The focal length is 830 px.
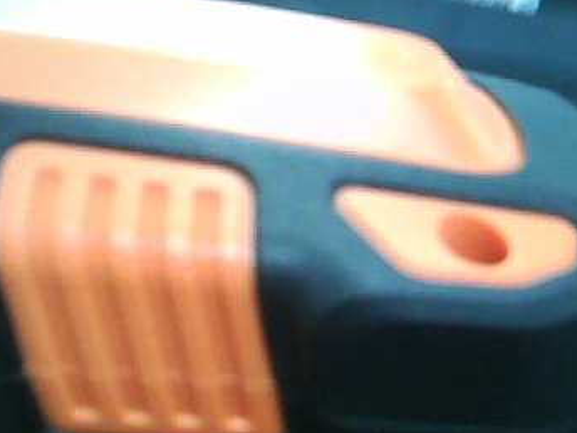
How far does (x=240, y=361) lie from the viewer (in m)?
0.06

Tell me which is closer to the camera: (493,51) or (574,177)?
(574,177)

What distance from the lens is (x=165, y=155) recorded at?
6.7 centimetres

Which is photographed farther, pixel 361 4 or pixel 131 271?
pixel 361 4

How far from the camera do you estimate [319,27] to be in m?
0.10

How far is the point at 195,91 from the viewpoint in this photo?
75 millimetres

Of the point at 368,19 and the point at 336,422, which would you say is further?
the point at 368,19

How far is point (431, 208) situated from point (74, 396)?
0.03 meters

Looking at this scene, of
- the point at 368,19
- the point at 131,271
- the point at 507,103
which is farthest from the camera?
the point at 368,19

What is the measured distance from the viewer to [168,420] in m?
0.07

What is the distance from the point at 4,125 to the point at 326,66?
0.03m

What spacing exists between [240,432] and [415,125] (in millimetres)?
31

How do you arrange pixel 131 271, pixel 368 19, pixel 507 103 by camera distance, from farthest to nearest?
pixel 368 19
pixel 507 103
pixel 131 271

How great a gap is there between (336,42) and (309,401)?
0.05m

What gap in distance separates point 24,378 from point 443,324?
0.101 ft

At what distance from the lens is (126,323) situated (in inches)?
2.43

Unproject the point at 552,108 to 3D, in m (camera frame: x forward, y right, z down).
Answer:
(0.085, 0.027, -0.011)

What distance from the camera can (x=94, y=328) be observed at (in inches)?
2.42

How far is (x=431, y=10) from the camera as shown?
70.7 centimetres

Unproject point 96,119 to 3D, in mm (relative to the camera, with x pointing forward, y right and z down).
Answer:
(69, -16, -8)

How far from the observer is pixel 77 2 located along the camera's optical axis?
3.67 inches

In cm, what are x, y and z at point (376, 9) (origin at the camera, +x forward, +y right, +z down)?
(70.9, 7.6, -17.9)
